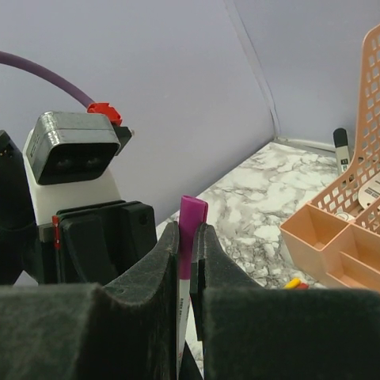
(1) Find the depth of the yellow cap at (291,282). Answer in millimeters. Use a full sentence.
Solution: The scene depth at the yellow cap at (291,282) is 478 mm.
(2) Looking at this photo, is the purple cap at (191,212) farther from the camera than point (322,212)? (Y/N)
Solution: N
(3) how far apart the yellow cap at (291,282) and the purple cap at (191,212)
Answer in millimeters. Use a full sentence.
Solution: The direct distance between the yellow cap at (291,282) and the purple cap at (191,212) works out to 395 mm.
(4) Roughly how far is point (28,50) from point (322,212) in the actual scene (millimeters)? Use a full sentence.
Solution: Measured in 3D, the distance from point (28,50) to point (322,212) is 596 mm.
(5) Need to know the nearer one: point (28,50) or point (196,18). Use a full sentence.
Solution: Comparing how far point (28,50) and point (196,18) are from the camera, the nearer is point (28,50).
(6) Depth to point (282,281), please. Answer in millimeters. Use a full sentence.
Solution: The estimated depth of point (282,281) from the camera is 495 mm.
(7) Which is the closer of the two, point (293,236) or point (255,124)? Use a full sentence.
Solution: Of point (293,236) and point (255,124), the camera is closer to point (293,236).
